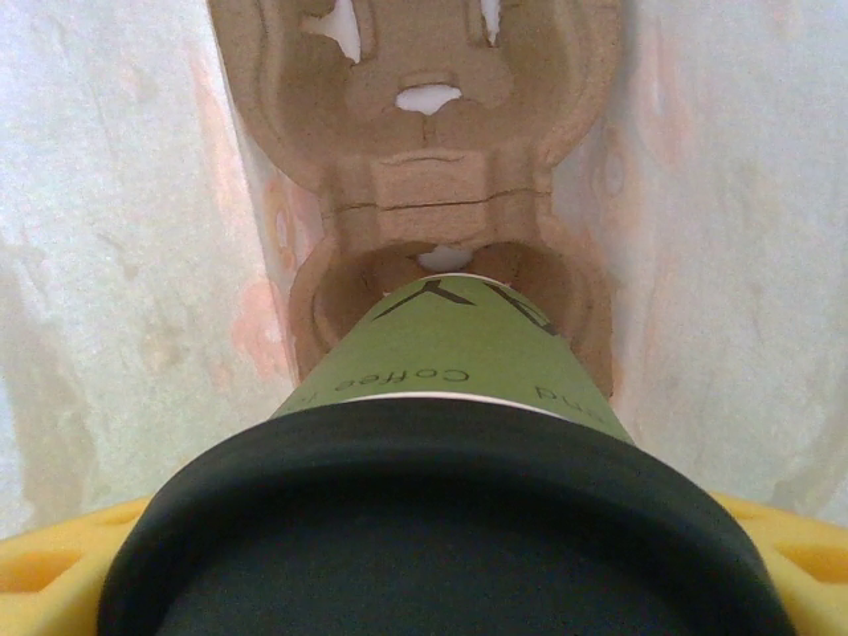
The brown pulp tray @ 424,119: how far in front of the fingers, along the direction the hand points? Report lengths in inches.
4.3in
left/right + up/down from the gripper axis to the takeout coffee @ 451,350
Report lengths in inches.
right: 0.2in / up: 1.1in
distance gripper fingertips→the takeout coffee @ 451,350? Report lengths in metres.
0.030m
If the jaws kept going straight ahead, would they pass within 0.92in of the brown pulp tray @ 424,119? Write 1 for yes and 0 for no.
0
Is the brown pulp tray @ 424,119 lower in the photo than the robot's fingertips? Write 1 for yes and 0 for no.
0
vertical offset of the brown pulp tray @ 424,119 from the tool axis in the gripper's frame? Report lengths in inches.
up: 2.2in
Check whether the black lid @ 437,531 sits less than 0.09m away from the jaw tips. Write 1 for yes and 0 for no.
1
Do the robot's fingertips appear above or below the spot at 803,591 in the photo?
above
